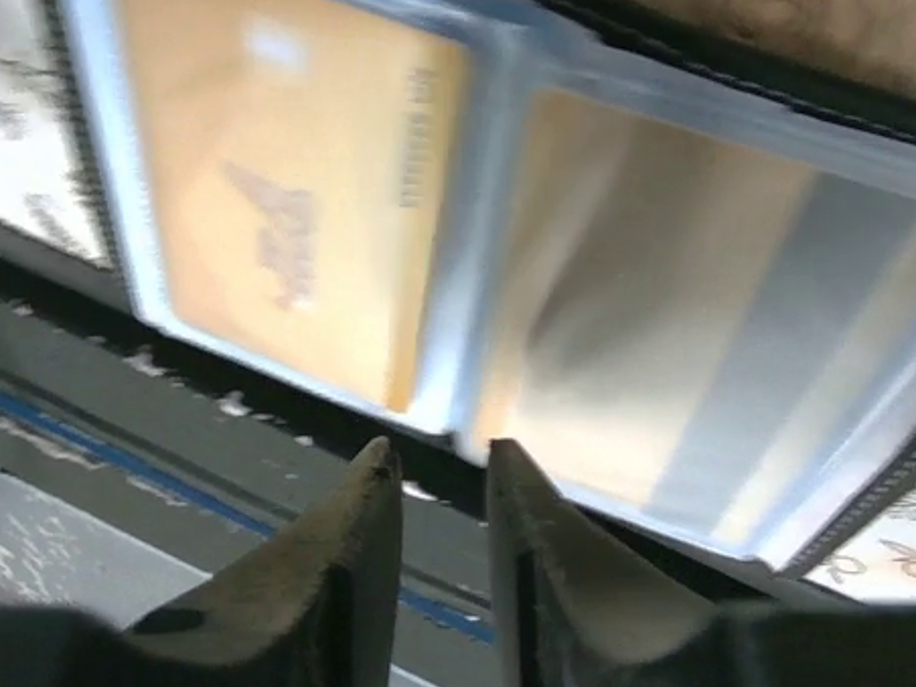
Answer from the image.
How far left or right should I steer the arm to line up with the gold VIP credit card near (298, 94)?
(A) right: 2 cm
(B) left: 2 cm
B
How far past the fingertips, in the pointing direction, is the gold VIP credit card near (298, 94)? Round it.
3 cm
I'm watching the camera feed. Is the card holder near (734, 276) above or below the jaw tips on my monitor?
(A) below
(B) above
B
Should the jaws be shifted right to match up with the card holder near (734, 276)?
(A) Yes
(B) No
A
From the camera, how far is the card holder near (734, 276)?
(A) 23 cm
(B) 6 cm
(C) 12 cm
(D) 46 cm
C
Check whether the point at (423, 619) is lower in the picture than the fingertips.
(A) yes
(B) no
A
